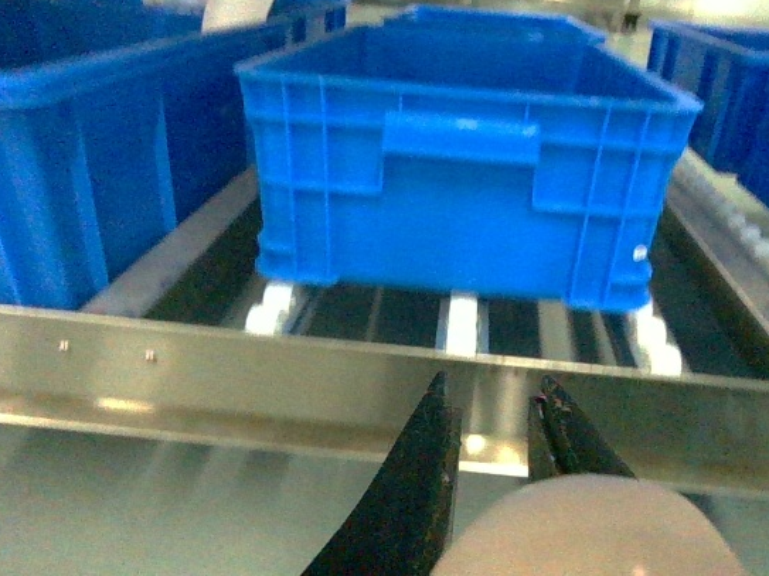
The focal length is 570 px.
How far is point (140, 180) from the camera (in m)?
0.43
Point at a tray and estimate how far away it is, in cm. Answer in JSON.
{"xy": [458, 222], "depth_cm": 41.4}
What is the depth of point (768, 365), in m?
0.40
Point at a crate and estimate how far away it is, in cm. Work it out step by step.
Pixel: (465, 166)
Edges: (251, 134), (670, 172)
Size in the image = sqrt((670 - 251)^2 + (172 - 134)^2) = 421 px
Actual size ≈ 29.1 cm
Depth = focal length * actual size / size in the image = 570 * 29.1 / 421 = 39.4 cm
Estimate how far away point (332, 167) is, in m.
0.40
